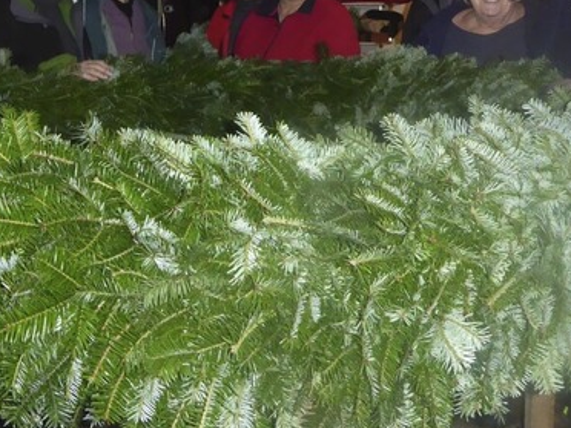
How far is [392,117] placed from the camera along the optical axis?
53.4 inches

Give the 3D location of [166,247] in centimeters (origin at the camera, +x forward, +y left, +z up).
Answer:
(113, 14, -4)

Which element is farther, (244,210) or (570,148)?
(570,148)

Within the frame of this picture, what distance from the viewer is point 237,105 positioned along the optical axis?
2.76 meters

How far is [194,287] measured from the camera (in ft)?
3.65

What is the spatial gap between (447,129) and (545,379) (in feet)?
1.27

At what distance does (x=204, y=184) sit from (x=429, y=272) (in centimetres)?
29

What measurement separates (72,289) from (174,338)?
0.13 meters

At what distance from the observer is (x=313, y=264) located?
1.15 meters

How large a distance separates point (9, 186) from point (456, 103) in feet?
5.73

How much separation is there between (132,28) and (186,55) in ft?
2.48

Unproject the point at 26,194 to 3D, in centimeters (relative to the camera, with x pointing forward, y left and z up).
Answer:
(116, 31, 2)

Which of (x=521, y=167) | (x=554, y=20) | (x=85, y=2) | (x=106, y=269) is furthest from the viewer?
(x=85, y=2)

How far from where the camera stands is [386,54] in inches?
124

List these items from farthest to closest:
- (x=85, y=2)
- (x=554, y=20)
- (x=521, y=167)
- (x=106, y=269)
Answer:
(x=85, y=2)
(x=554, y=20)
(x=521, y=167)
(x=106, y=269)

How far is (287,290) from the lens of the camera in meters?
1.14

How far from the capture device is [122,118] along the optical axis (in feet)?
8.28

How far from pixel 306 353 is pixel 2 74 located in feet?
4.95

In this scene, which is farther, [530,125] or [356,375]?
[530,125]

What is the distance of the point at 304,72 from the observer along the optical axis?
2.96m

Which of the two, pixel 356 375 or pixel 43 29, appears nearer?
pixel 356 375

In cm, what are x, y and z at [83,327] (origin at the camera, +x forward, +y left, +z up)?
(111, 23, -13)

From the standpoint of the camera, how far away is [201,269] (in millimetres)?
1120
